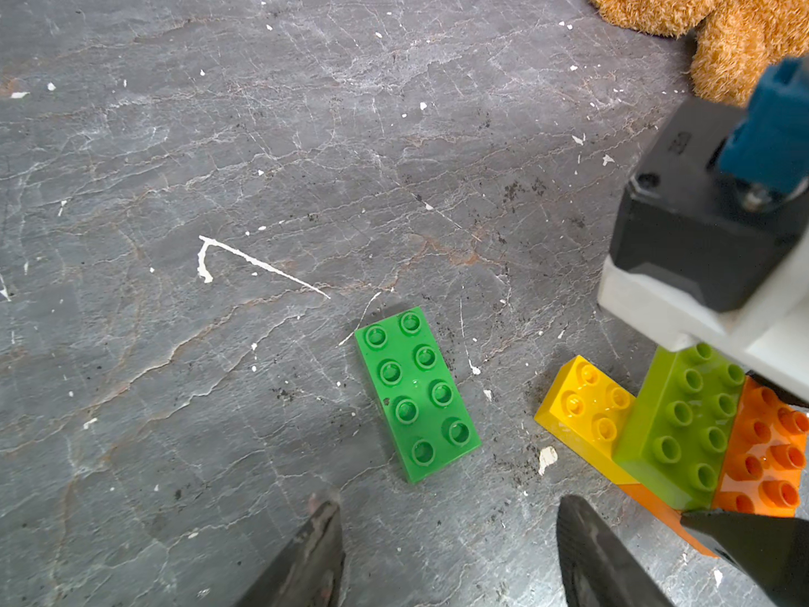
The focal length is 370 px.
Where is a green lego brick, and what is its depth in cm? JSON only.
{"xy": [434, 432], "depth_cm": 15.0}
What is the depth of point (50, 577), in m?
0.126
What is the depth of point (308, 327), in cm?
17.7
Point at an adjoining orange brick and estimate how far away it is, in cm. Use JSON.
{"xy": [758, 487], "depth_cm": 15.1}
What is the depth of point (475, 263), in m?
0.209
